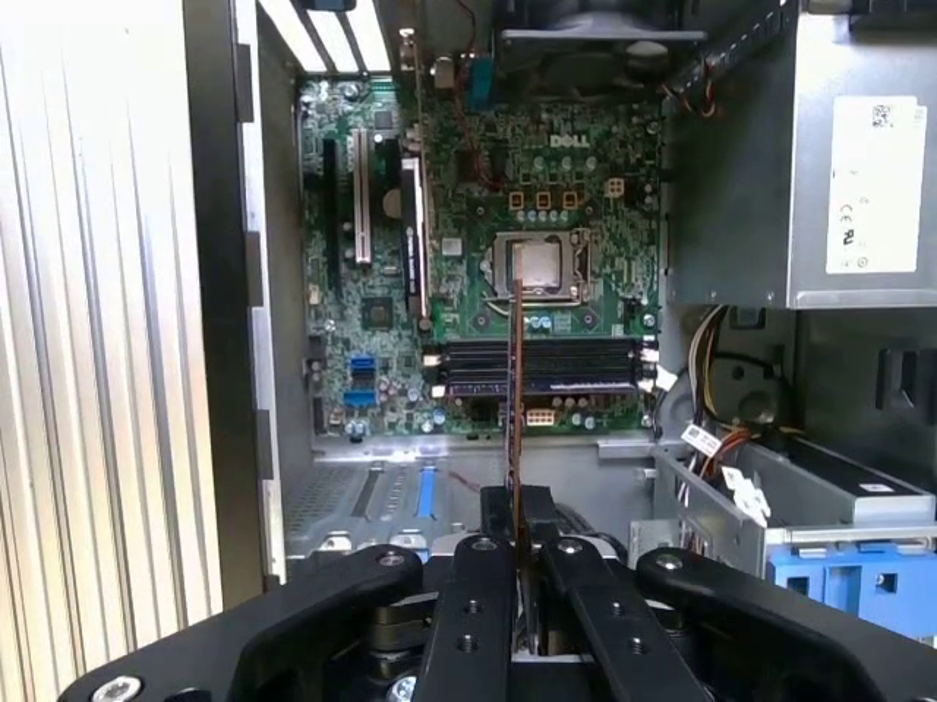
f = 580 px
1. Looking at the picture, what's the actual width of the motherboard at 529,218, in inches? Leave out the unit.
9.6
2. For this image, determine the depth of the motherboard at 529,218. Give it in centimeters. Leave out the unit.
39.0
